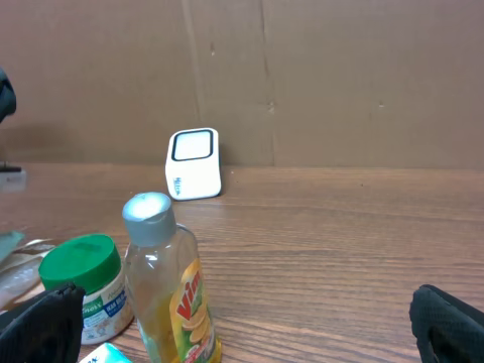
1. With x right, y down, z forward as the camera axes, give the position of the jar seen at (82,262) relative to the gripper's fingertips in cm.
(-15.4, 3.9, 19.5)
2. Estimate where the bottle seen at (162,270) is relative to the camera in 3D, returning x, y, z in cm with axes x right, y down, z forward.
(-6.0, 5.9, 21.2)
